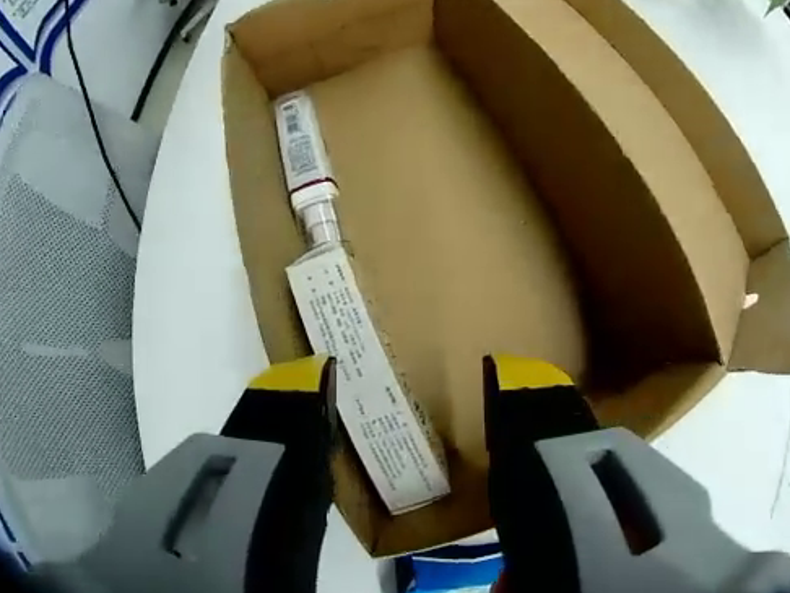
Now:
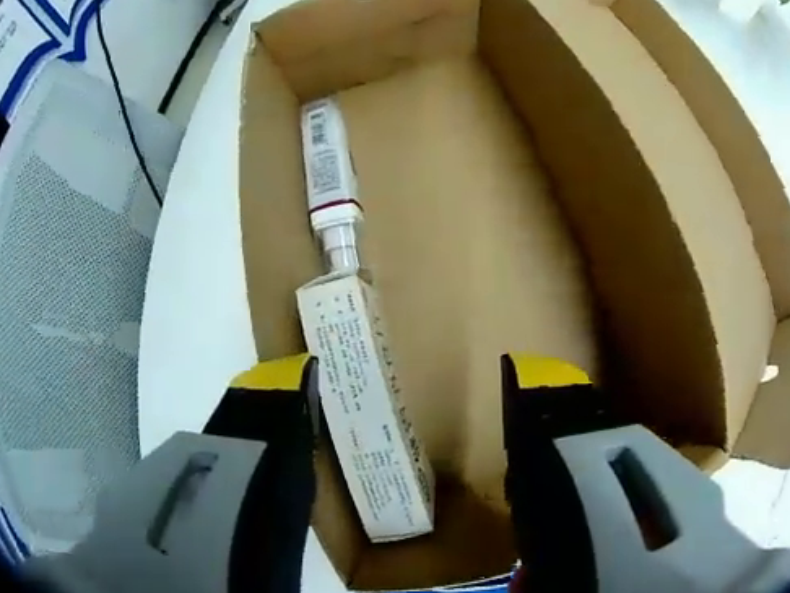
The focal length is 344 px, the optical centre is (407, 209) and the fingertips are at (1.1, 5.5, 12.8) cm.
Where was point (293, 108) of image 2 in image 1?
[266, 102]
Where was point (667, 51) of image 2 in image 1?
[615, 27]
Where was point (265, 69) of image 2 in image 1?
[240, 65]
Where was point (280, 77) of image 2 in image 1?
[253, 73]
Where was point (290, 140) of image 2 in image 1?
[266, 130]
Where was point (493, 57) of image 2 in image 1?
[449, 44]
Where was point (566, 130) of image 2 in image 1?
[521, 101]
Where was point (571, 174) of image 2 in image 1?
[533, 143]
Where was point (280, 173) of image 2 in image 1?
[261, 159]
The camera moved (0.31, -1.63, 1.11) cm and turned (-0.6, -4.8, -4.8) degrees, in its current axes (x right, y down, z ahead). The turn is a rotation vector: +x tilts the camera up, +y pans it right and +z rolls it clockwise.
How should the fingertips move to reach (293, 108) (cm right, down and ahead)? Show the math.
Match in image 1: (266, 102)
Lens distortion: too large to triangulate
Depth by eye ≈ 21.7 cm
Right of the camera ≈ -7.8 cm
Down from the camera ≈ -6.9 cm
From the fingertips = (right, down, depth) − fingertips = (-7.8, -6.9, 21.7) − (1.1, 5.5, 12.8) = (-8.9, -12.4, 8.9) cm
Is that point where the fingertips would close? no
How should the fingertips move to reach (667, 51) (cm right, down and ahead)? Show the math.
Match in image 1: (615, 27)
Lens distortion: large, but it mostly cancels out here
With the camera's turn undone = (615, 27) rotated by (0.6, 4.8, 4.8) degrees = (674, 32)
Shift in y = 32 − 51 = -19 px
Pixels from centre = 32 − 209 = -177 px
Depth = (focal length × move down − pixels from centre × move ahead) / shift = (344 × (-1.63) − (-177) × 1.11) / (-19) = (-560.72 − (-196.47)) / (-19) = -364.25 / (-19) = 19.2 cm
Right of the camera ≈ 20.5 cm
Down from the camera ≈ -12.5 cm
From the fingertips = (right, down, depth) − fingertips = (20.5, -12.5, 19.2) − (1.1, 5.5, 12.8) = (19.4, -18.0, 6.4) cm
Is that point where the fingertips would close? no
